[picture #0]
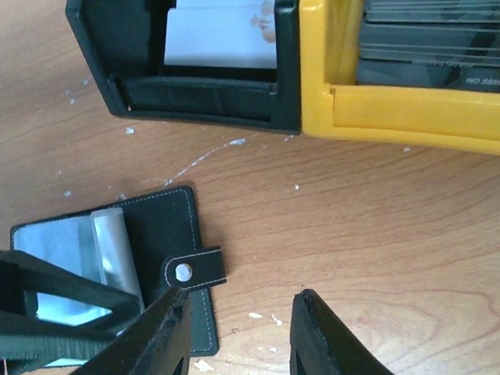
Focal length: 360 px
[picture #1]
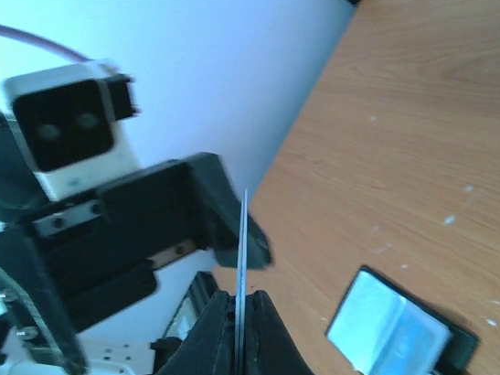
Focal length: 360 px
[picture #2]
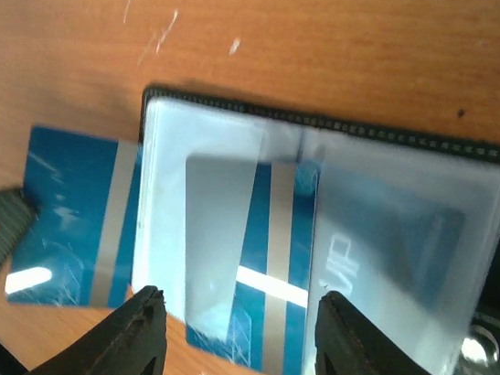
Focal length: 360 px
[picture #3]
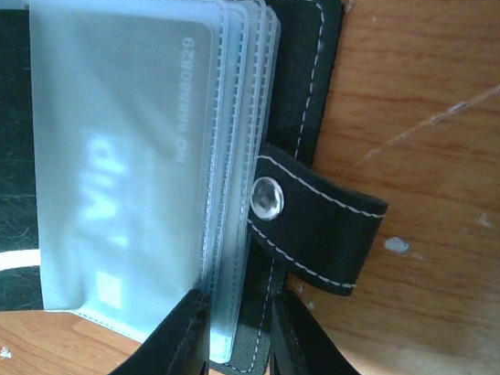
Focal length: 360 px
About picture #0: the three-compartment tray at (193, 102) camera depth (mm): 195
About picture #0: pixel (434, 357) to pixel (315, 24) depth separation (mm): 43
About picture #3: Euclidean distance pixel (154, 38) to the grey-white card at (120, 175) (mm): 34
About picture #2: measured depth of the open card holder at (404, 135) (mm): 111
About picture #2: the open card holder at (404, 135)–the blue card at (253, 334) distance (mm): 94
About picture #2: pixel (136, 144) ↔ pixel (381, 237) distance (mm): 112
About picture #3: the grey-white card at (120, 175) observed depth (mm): 88
